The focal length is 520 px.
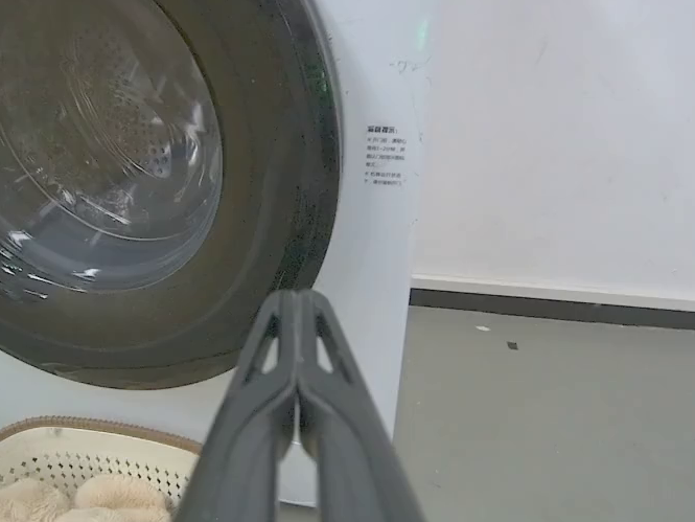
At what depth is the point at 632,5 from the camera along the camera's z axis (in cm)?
78.0

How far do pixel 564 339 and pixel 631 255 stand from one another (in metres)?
0.188

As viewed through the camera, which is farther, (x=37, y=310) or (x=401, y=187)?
(x=37, y=310)

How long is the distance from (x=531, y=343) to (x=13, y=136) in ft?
2.911

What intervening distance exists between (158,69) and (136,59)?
2.1 cm

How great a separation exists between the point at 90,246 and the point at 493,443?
61.7 cm

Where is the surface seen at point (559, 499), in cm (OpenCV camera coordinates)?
(27.6, 31.3, 69.1)

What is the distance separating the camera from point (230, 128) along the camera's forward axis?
37.9cm

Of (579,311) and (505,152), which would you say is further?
(579,311)

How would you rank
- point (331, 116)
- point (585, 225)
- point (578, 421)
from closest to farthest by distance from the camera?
point (331, 116) < point (578, 421) < point (585, 225)

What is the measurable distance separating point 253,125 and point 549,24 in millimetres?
617

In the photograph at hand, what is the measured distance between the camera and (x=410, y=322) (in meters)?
1.030

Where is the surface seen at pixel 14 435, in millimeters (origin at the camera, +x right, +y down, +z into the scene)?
(-383, 201, 539)

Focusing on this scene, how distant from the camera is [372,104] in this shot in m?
0.384

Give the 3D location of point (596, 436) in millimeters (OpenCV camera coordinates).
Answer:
(366, 261, 790)

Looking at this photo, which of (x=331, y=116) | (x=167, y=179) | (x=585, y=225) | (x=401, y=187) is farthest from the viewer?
(x=585, y=225)

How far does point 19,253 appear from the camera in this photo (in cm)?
49.5

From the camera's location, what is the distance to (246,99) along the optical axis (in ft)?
1.188

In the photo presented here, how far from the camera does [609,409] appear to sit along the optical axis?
2.764 ft

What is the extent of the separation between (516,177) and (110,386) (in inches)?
28.50

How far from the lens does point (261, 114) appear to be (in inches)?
14.27

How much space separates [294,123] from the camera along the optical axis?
1.158ft

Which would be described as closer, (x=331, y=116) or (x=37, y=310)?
(x=331, y=116)
